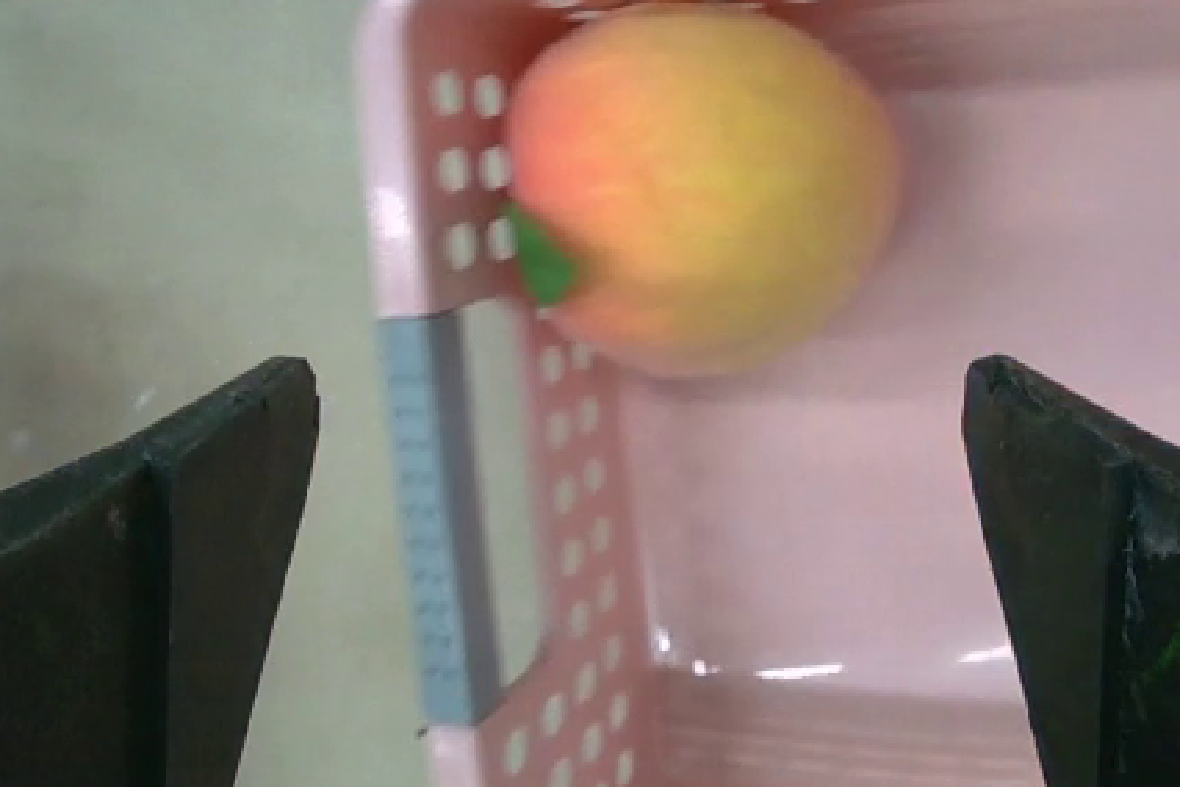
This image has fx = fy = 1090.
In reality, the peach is 8 cm wide.
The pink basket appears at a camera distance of 21 cm.
